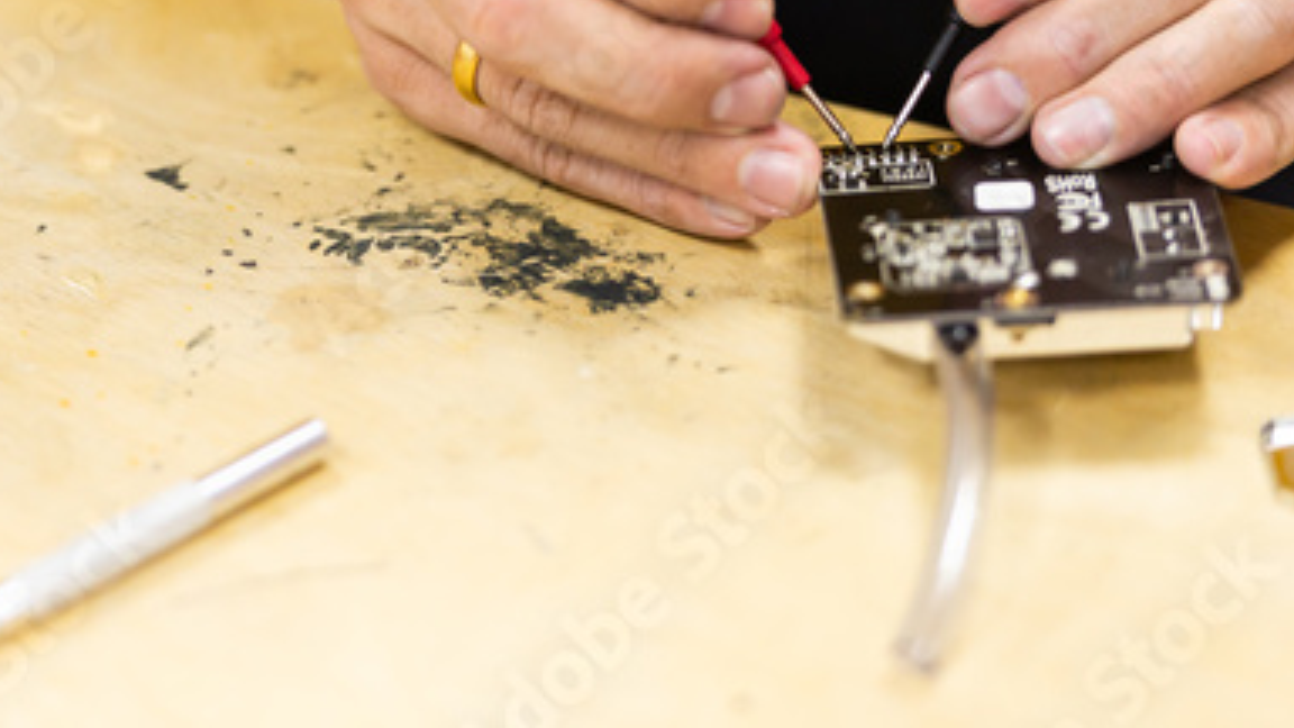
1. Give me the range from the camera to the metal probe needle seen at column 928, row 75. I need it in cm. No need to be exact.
41
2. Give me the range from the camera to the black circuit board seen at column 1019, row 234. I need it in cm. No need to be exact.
38
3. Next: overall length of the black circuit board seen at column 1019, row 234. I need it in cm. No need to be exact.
7
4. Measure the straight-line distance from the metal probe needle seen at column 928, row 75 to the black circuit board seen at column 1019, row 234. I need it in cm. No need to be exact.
4
